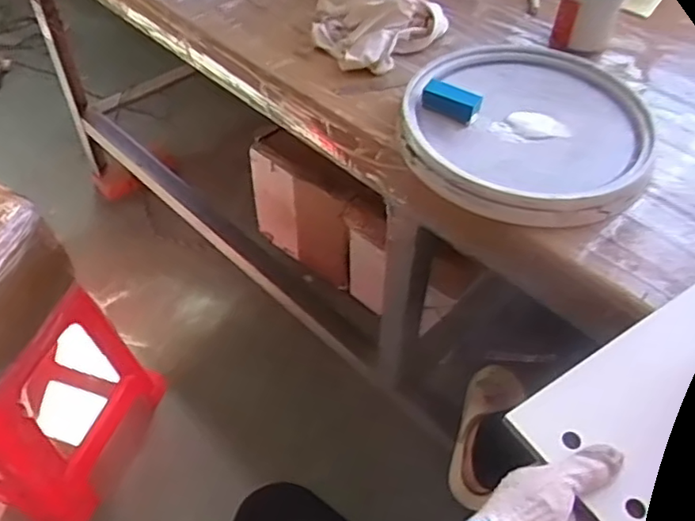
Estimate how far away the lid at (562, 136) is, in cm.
73.8
